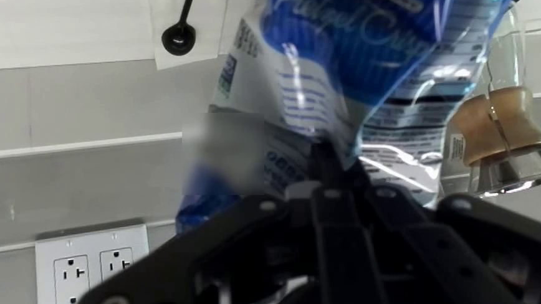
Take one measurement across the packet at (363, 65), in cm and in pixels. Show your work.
Real span ≈ 7.2 cm
Opposite edges: (240, 24), (462, 99)
Span in pixels = sqrt((462 - 240)^2 + (99 - 24)^2) = 234 px
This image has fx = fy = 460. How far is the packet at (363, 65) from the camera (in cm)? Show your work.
Distance from the camera = focal length * real span / span in pixels = 460 * 7.2 / 234 = 14.2 cm
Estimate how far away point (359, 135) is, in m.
0.139
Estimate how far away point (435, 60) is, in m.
0.131
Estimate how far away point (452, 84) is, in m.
0.137
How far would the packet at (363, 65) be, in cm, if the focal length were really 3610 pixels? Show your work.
Distance from the camera = focal length * real span / span in pixels = 3610 * 7.2 / 234 = 111.1 cm
